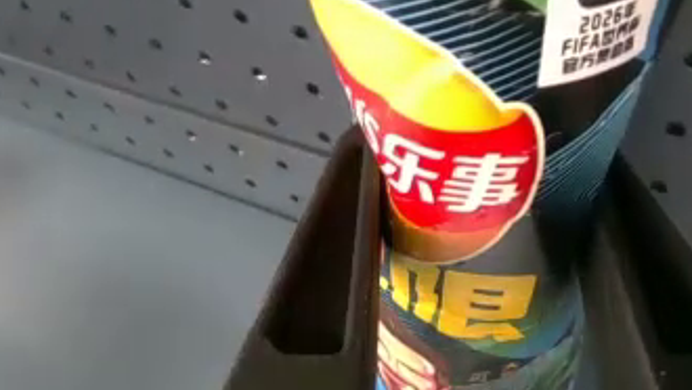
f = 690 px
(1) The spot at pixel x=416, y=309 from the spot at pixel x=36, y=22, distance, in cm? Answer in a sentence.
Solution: The spot at pixel x=416, y=309 and the spot at pixel x=36, y=22 sit about 26.8 centimeters from each other.
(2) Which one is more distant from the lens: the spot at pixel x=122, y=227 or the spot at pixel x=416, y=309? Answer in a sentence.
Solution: For the spot at pixel x=122, y=227 versus the spot at pixel x=416, y=309, the deeper object is the spot at pixel x=122, y=227.
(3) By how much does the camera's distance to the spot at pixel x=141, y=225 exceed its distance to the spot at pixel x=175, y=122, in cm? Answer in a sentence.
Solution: The depth gap between the spot at pixel x=175, y=122 and the farther spot at pixel x=141, y=225 is 5.2 centimeters.
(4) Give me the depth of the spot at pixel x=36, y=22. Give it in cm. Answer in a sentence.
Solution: The distance between the lens and the spot at pixel x=36, y=22 is 31.9 centimeters.
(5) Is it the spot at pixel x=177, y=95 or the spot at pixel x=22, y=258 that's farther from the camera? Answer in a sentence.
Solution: Comparing the spot at pixel x=22, y=258 and the spot at pixel x=177, y=95, the more distant object is the spot at pixel x=22, y=258.
